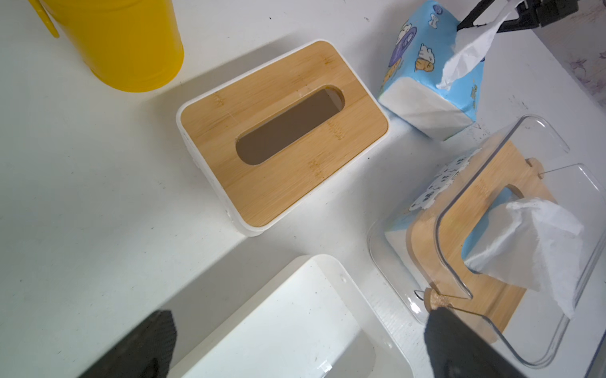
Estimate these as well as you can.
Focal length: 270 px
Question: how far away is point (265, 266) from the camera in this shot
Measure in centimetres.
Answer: 26.4

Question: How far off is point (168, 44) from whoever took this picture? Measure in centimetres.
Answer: 24.6

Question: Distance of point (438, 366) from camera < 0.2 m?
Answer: yes

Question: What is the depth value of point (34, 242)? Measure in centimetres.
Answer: 22.2

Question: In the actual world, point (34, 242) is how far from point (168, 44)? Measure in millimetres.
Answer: 194

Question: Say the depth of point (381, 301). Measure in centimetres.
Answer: 28.6

